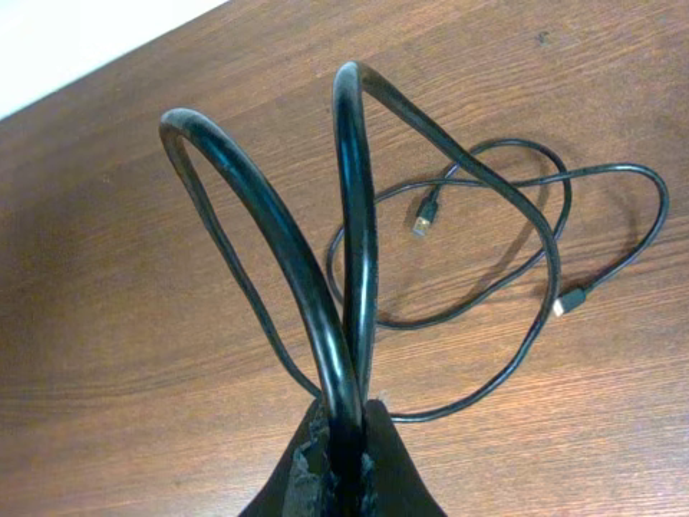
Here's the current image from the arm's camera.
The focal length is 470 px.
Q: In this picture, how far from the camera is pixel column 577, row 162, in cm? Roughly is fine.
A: ~38 centimeters
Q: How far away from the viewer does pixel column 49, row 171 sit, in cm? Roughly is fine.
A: ~61 centimeters
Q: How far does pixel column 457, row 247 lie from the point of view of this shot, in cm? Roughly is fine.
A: ~40 centimeters
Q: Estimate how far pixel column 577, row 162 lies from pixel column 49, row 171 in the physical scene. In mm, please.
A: ~621 millimeters
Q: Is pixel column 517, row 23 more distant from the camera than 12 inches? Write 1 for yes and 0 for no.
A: 1
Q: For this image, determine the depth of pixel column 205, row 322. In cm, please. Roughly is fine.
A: ~48 centimeters
